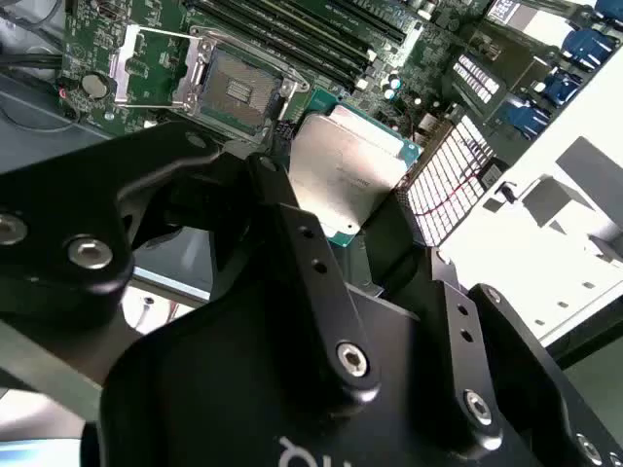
Prompt: Estimate how far from the lens the spot at pixel x=499, y=189 is.
Response: Looks like 203 mm.

Prompt: The spot at pixel x=122, y=68 is further than the spot at pixel x=490, y=346 by how much?
Response: Close to 154 mm.

Prompt: The spot at pixel x=380, y=423 and the spot at pixel x=453, y=100: which one is nearer to the camera?
Response: The spot at pixel x=380, y=423 is nearer.

